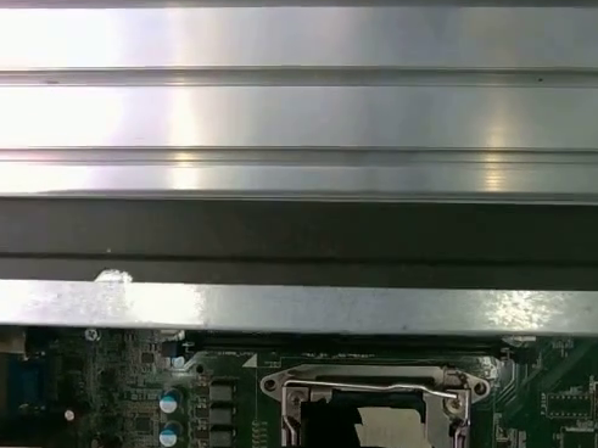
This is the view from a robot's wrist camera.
Q: The spot at column 44, row 384 or the spot at column 492, row 272, which one's closer?
A: That would be the spot at column 492, row 272.
Q: If you stretched a string from the spot at column 185, row 307 straight to the spot at column 513, row 273, how long would it be?
A: About 4.8 cm, straight-line.
Q: Can you tell how much farther the camera is from the spot at column 140, row 67 than from the spot at column 185, row 307?
A: The spot at column 140, row 67 is 16.3 cm farther back.
Q: So how much further back is the spot at column 18, row 113 than the spot at column 513, row 273, then?
A: 16.4 cm behind.
Q: Range to the spot at column 205, row 10?
A: Depth: 23.2 cm.
